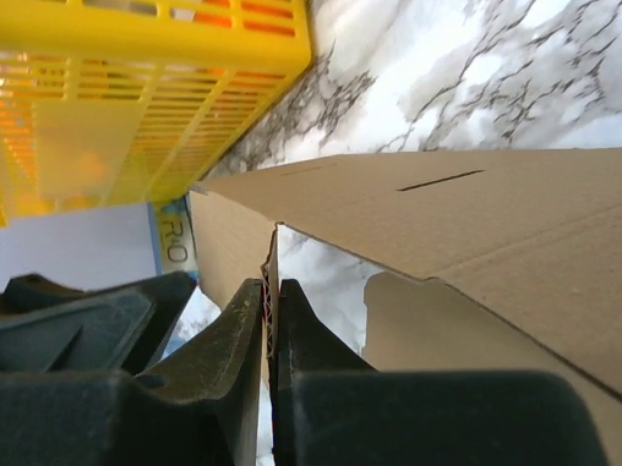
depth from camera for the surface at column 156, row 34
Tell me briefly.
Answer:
Maybe 27.6 centimetres.
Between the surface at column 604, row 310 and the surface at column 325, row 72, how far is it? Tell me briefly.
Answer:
Approximately 29.3 centimetres.
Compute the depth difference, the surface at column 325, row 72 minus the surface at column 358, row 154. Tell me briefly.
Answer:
Looks like 5.1 centimetres.
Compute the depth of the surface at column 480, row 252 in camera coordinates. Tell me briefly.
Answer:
It's about 10.5 centimetres away.
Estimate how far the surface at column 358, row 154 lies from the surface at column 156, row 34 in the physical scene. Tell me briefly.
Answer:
My estimate is 13.9 centimetres.
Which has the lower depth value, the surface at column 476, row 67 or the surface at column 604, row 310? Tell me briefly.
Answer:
The surface at column 604, row 310 sits closer.
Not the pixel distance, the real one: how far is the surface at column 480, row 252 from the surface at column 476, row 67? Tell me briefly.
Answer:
It comes to 15.3 centimetres.
